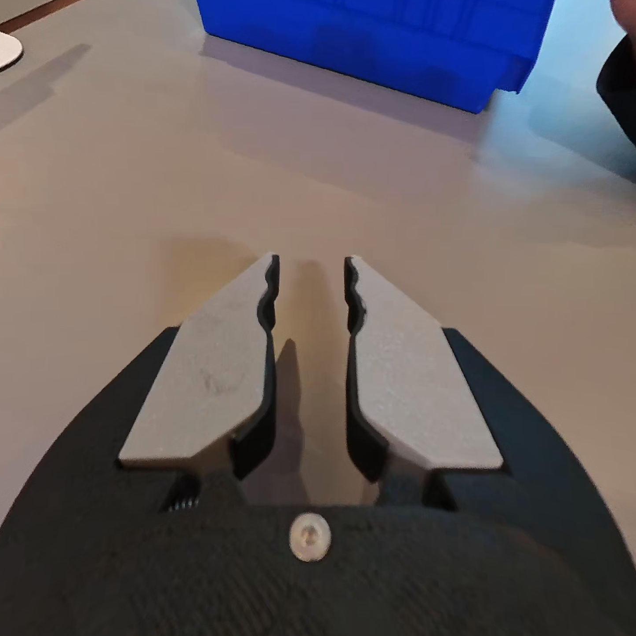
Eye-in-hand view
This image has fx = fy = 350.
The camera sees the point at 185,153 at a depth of 24.0 cm.
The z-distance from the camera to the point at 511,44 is 23.2 cm.
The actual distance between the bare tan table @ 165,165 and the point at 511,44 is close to 25.3 cm.
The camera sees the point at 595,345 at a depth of 19.8 cm.
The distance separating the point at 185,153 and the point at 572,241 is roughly 26.9 cm.
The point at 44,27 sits 29.7 cm from the camera.
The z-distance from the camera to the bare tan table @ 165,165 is 23.3 cm.
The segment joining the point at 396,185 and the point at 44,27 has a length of 35.5 cm.
